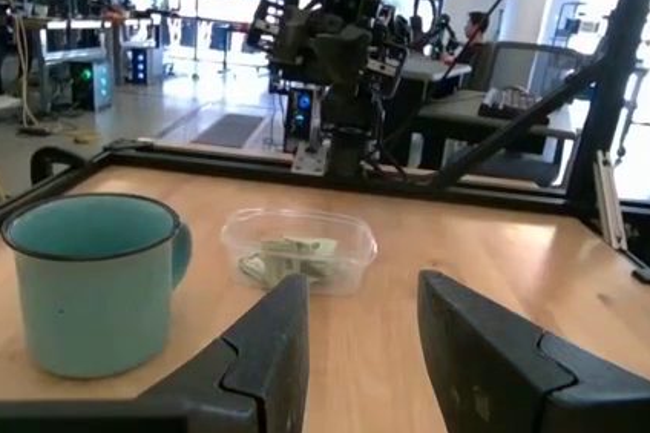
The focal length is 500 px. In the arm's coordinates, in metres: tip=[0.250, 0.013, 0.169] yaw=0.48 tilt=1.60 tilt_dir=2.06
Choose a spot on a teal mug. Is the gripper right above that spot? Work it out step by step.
Teal mug: at (100, 234)
Going straight down, the gripper lands: below the image
Error right in the image ≈ -0.168 m
Error up in the image ≈ 0.259 m
Image right, in the arm's axes = (cos(yaw), sin(yaw)) = (cos(0.48), sin(0.48)) = (0.887, 0.462)
Image up, in the arm's axes = (-sin(yaw), cos(yaw)) = (-0.462, 0.887)
Move = error right × image right + error up × image up = -0.168 × (0.887, 0.462) + 0.259 × (-0.462, 0.887) = (-0.269, 0.152) m
Goal = tip + move = (0.250, 0.013) + (-0.269, 0.152) = (-0.019, 0.165) m
Length of the move = √((-0.269)² + 0.152²) = 0.309 m
Lined up (within 0.02 m)? 0.309 ≥ 0.02, so no
